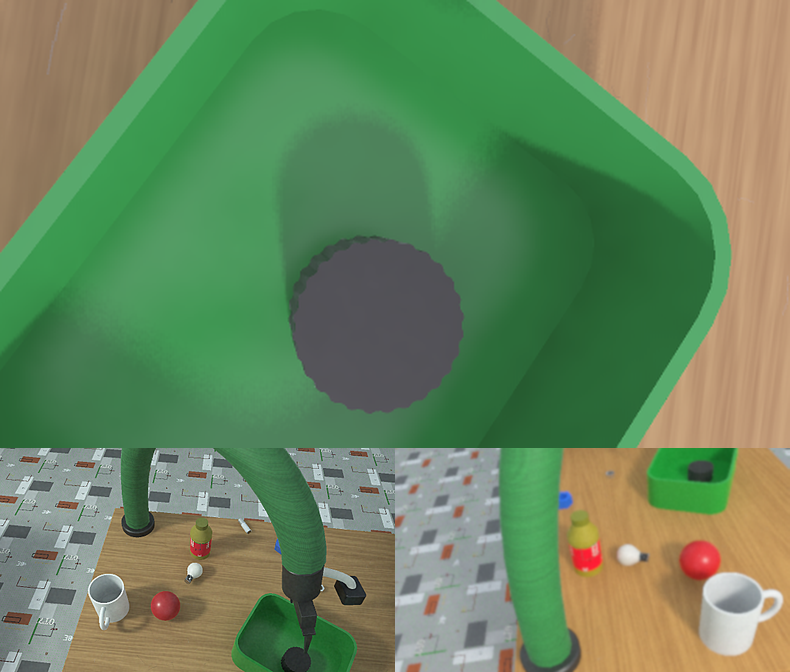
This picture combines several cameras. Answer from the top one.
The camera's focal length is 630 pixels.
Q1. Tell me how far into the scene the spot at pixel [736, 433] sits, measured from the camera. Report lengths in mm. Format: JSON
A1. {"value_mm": 271}

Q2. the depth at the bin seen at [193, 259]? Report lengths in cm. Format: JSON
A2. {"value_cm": 22.0}

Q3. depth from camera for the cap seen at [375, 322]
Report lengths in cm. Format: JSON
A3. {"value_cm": 20.3}

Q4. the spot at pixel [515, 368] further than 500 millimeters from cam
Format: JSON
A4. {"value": false}

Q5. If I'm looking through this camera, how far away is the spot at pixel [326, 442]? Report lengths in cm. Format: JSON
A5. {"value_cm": 23.1}

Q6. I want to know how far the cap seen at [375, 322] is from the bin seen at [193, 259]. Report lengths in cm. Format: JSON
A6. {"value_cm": 6.9}

